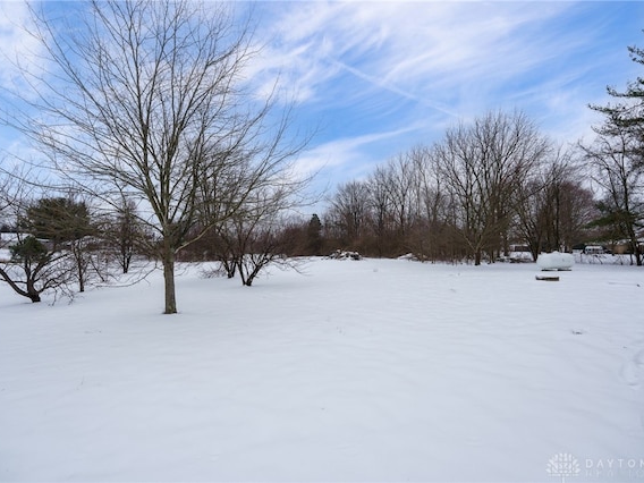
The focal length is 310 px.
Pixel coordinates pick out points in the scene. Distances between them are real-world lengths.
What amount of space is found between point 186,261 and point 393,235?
2583 cm

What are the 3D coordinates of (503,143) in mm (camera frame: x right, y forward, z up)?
(11347, 20134, 6130)

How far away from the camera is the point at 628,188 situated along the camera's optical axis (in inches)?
710

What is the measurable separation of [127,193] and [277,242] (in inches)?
272

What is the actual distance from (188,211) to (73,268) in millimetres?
7226

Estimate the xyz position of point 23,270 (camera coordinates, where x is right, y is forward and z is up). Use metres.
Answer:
(-9.90, 10.02, -0.96)

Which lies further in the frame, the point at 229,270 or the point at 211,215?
the point at 229,270

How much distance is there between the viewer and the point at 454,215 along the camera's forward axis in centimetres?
2198

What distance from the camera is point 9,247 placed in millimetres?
9372

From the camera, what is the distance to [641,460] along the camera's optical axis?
6.94ft

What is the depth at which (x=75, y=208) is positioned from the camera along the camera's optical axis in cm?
587

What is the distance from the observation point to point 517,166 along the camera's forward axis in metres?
19.7

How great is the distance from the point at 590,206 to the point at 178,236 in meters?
37.7

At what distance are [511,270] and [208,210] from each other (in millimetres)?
14667

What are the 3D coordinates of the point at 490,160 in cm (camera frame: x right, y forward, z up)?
(1063, 2035, 513)

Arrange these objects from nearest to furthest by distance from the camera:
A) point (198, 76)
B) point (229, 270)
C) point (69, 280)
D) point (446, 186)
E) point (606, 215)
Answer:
1. point (198, 76)
2. point (69, 280)
3. point (229, 270)
4. point (606, 215)
5. point (446, 186)

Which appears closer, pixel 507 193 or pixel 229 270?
pixel 229 270

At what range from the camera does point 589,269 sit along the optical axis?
50.3 ft

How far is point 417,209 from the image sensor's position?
32611mm

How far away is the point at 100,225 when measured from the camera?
18.9 ft

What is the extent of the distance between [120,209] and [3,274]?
23.4ft

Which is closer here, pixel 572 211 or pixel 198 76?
pixel 198 76

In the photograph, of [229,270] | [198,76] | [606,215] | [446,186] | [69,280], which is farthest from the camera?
[446,186]
